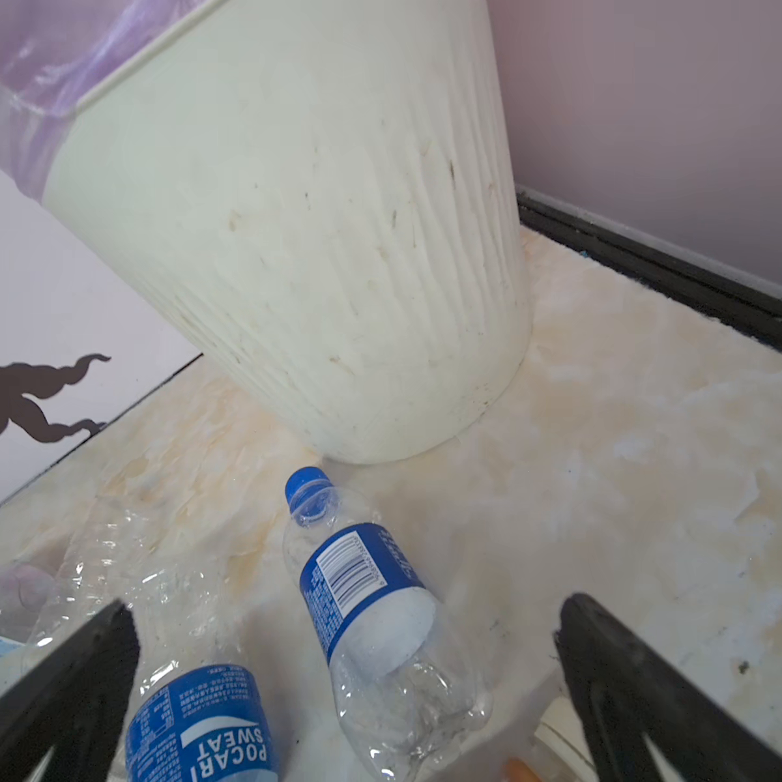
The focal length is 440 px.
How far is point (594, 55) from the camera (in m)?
0.322
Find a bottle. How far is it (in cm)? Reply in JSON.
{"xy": [344, 577], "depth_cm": 21.3}
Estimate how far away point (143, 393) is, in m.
0.574
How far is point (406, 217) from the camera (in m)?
0.188
